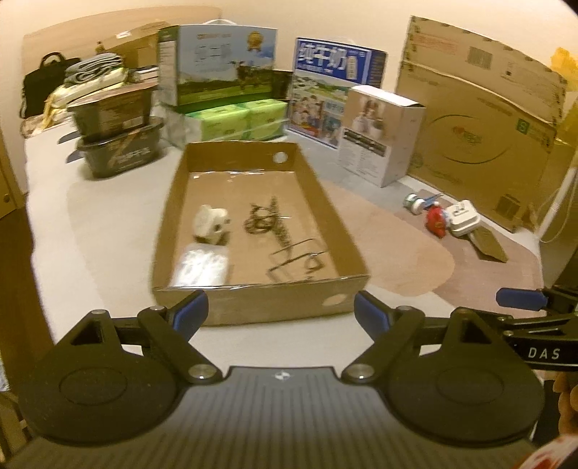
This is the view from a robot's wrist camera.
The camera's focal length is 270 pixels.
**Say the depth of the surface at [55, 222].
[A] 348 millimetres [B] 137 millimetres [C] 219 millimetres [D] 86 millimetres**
A

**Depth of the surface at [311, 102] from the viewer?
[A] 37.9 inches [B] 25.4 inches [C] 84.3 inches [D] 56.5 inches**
B

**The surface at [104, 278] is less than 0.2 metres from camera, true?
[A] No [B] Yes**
A

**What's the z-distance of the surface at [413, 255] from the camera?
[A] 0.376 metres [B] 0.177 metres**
A

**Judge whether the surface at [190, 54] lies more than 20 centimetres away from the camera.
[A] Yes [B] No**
A

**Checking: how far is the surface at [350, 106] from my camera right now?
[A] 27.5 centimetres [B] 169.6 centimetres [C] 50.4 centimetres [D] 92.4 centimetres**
C

